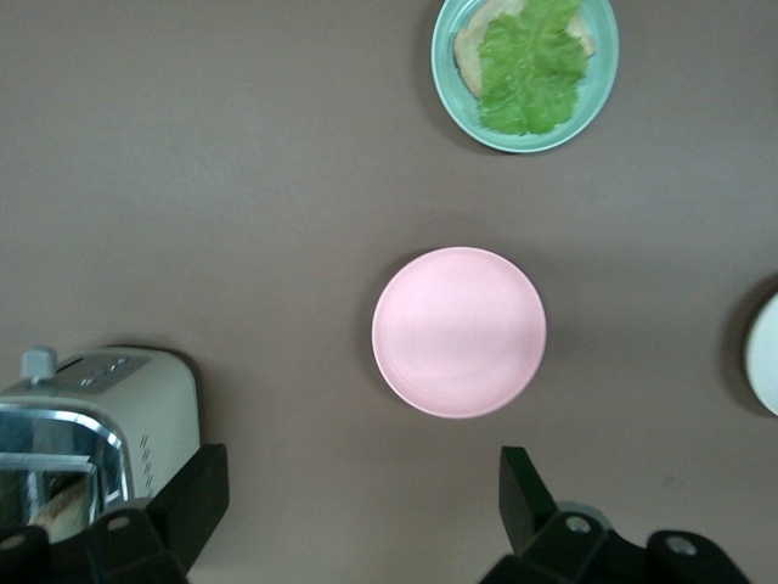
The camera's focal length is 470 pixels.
500 mm of clearance, enough for the pink plate seen at column 457, row 319? Reply YES or NO.
YES
Could you figure out which of the blue plate seen at column 460, row 102 and the toaster is farther away?
The blue plate
What is the distance between the toaster seen at column 101, row 425 and the pink plate seen at column 457, row 319, measured point to point? A rough figure will do.
373 mm
distance from camera to the pink plate seen at column 457, row 319? A rough figure will do.
563 mm
